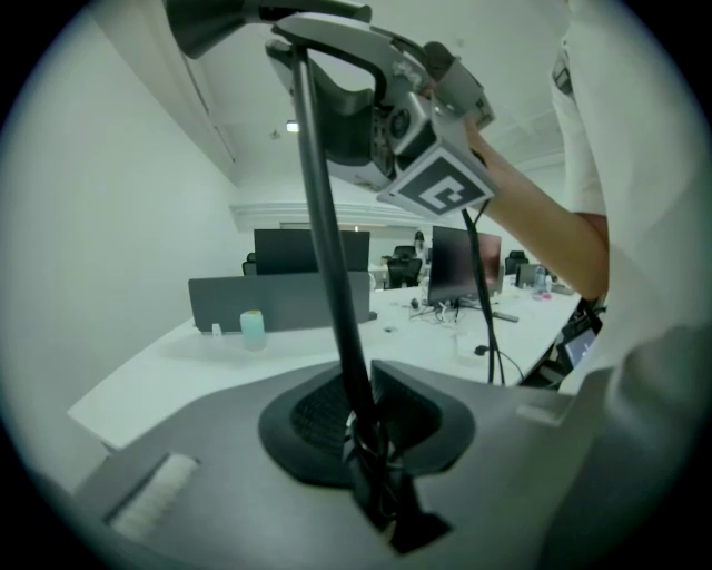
The small cup at (x=253, y=326) is how far from the camera (centimeters)? A rough figure will do. Roughly 52 cm.
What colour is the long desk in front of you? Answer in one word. White
Pixel (x=307, y=272) closer than pixel (x=224, y=233)? Yes.
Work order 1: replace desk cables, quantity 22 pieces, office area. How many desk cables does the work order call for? The work order calls for 22 pieces.
How far apart, point to point, are pixel (x=207, y=349) and the small cup at (x=253, y=326) (centimeters)? A rough figure will do. Roughly 24 cm.
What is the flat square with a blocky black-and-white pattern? It is a printed visual marker attached to a device.
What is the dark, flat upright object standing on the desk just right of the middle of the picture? It is a computer monitor.
